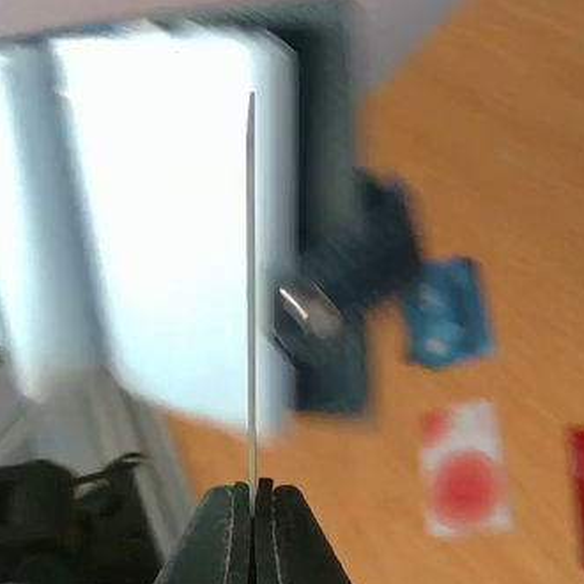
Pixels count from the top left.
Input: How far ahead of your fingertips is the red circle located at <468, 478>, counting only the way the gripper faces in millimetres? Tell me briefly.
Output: The red circle located at <468, 478>: 281 mm.
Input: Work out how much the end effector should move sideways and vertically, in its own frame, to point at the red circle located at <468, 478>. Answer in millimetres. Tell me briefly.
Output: Move 141 mm to the right and 246 mm down.
